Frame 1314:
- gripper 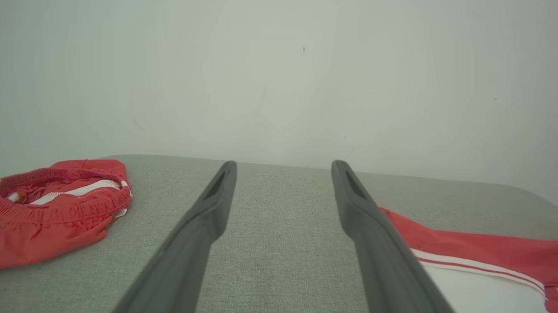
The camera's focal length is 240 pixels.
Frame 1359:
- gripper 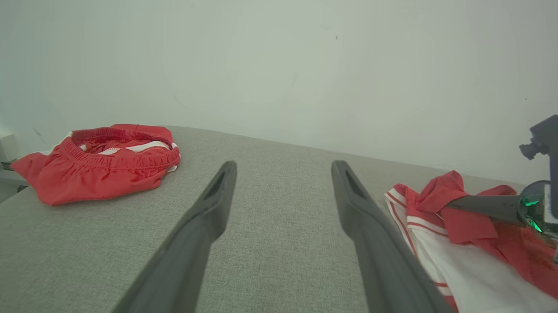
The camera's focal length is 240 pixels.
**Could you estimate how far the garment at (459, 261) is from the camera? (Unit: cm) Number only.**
25.0

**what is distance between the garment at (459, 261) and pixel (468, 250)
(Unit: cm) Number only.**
2.9

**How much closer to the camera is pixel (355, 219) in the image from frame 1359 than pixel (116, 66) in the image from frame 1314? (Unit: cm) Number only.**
47.9

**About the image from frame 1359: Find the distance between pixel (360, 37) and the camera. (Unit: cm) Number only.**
58.4

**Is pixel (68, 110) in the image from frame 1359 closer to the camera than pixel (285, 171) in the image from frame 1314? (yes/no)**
No

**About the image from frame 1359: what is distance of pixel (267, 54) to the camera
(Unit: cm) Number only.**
61.0

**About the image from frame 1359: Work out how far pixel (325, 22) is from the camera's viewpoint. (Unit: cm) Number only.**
57.5

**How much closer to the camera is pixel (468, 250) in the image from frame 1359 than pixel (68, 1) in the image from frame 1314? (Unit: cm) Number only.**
24.0

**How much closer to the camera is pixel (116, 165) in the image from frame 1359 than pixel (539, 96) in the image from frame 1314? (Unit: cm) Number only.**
34.0

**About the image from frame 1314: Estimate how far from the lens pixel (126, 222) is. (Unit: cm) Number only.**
28.9

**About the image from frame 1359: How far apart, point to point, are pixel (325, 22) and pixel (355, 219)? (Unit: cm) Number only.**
61.5

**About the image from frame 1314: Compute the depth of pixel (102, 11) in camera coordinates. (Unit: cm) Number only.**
51.6

